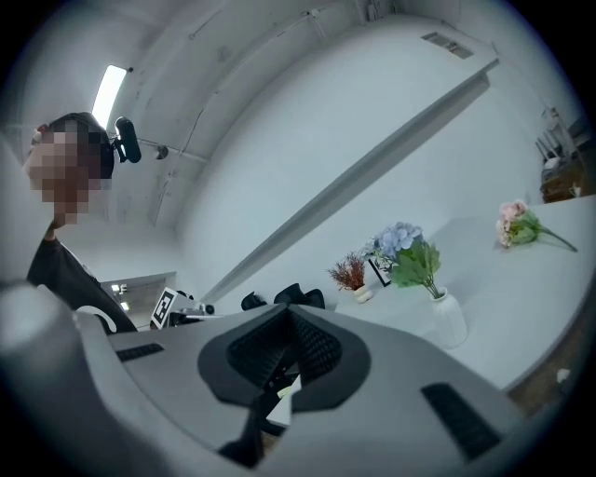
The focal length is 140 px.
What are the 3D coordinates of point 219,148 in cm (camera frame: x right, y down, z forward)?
(-98.6, -118.5, 157.5)

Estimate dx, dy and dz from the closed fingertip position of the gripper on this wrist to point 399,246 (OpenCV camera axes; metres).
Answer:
(0.201, -0.036, 0.114)

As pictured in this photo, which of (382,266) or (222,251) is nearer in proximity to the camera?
(382,266)

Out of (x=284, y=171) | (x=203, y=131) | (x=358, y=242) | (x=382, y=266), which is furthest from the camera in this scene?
(x=203, y=131)

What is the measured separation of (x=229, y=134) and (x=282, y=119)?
32.52 inches

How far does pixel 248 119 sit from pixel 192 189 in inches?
54.85

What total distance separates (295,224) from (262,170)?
0.593 metres

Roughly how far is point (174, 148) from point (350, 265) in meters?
2.291

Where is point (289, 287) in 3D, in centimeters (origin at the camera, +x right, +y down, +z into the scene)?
(-3.1, 41.3, 110.9)

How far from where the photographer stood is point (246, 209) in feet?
4.366

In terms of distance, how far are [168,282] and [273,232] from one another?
109.28 inches

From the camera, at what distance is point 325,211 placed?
1.127 meters

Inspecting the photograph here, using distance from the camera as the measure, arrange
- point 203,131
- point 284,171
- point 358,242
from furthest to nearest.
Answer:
point 203,131
point 284,171
point 358,242

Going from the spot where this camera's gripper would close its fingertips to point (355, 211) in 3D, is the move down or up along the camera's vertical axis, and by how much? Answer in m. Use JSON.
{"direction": "up", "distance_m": 0.251}

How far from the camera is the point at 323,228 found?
1.133 meters

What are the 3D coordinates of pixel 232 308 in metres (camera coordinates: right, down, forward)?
(-0.842, 1.001, 1.743)

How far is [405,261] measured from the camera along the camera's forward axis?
22.0 cm

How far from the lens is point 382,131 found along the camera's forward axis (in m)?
0.746

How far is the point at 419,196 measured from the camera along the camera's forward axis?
0.776m

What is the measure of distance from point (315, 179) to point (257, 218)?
617mm

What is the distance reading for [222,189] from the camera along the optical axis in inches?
59.70

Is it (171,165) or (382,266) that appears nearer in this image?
(382,266)

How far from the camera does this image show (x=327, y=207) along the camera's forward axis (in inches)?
43.98

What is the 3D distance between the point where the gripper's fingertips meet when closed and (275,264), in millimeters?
1298

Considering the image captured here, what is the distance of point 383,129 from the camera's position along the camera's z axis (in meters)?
0.741

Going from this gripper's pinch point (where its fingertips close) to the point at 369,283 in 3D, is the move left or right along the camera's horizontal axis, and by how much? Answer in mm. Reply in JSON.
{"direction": "right", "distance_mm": 518}
